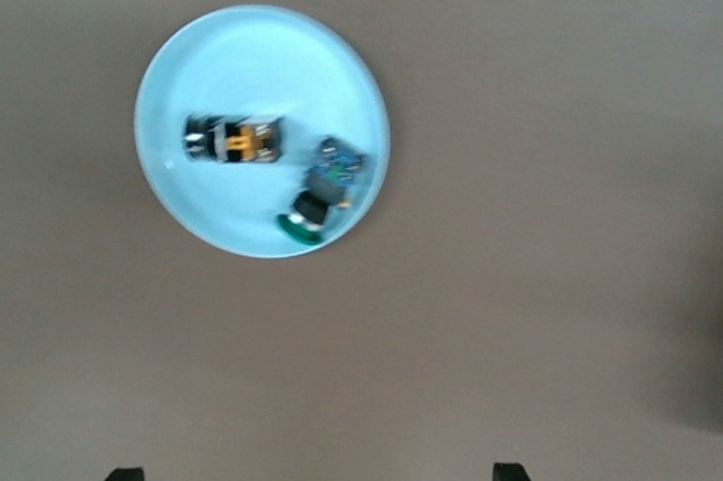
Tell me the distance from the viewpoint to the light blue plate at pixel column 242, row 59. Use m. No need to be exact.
0.42 m
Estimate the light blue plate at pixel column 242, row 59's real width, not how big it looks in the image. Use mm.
187 mm
